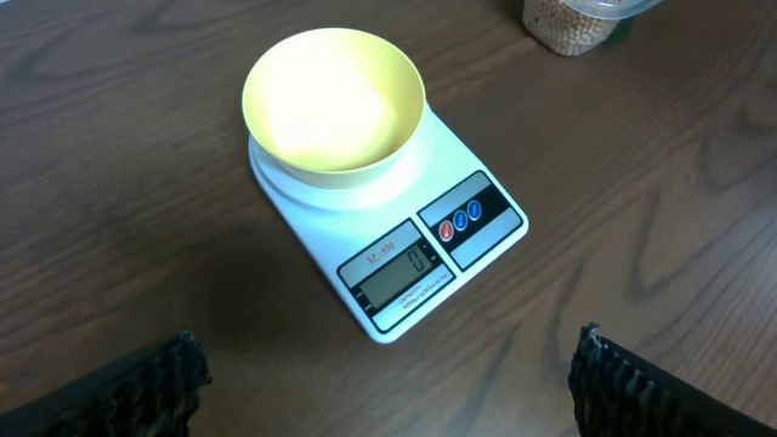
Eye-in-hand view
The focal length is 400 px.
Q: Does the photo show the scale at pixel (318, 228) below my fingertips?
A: no
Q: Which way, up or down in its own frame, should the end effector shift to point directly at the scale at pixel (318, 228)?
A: down
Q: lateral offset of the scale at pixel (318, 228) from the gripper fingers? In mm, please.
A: left 52 millimetres
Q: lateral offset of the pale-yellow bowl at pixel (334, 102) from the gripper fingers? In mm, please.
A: left 44 millimetres
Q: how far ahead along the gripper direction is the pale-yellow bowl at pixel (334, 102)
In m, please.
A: roughly 0.243 metres
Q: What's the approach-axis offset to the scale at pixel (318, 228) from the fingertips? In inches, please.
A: roughly 7.1 inches
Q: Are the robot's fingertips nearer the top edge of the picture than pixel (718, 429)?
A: yes
